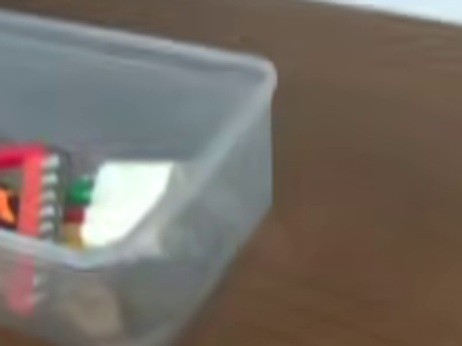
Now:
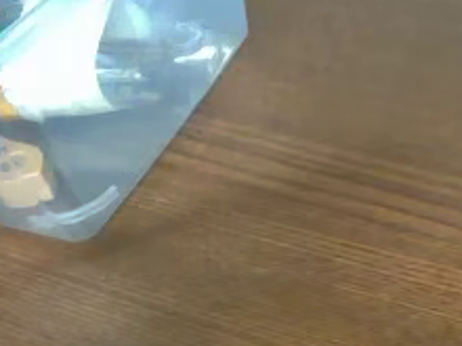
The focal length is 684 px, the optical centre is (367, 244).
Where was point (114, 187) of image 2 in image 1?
[167, 324]
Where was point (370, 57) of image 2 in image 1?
[366, 226]
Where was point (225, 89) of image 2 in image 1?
[253, 244]
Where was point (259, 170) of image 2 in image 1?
[279, 317]
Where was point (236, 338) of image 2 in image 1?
out of view
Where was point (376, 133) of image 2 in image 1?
[370, 291]
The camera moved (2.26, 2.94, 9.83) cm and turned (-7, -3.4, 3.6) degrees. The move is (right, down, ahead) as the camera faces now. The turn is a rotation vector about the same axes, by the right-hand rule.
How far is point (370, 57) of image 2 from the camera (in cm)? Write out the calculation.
Match in image 1: (366, 226)
Lens distortion: small
Corrected for the turn = (366, 226) rotated by (7, 3.4, -3.6) degrees = (403, 140)
Disparity in y = 140 - 57 = 83 px
Pixels from centre = 140 - 244 = -104 px
Depth = (focal length × move down - pixels from centre × move ahead) / disparity = (684 × 2.94 - (-104) × 9.83) / 83 = (2010.96 - (-1022.32)) / 83 = 3033.28 / 83 = 36.5 cm
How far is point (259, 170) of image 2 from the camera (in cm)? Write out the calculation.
Match in image 1: (279, 317)
Lens distortion: small
Corrected for the turn = (279, 317) rotated by (7, 3.4, -3.6) degrees = (322, 237)
Disparity in y = 237 - 170 = 67 px
Pixels from centre = 237 - 244 = -7 px
Depth = (focal length × move down - pixels from centre × move ahead) / disparity = (684 × 2.94 - (-7) × 9.83) / 67 = (2010.96 - (-68.81)) / 67 = 2079.77 / 67 = 31.0 cm
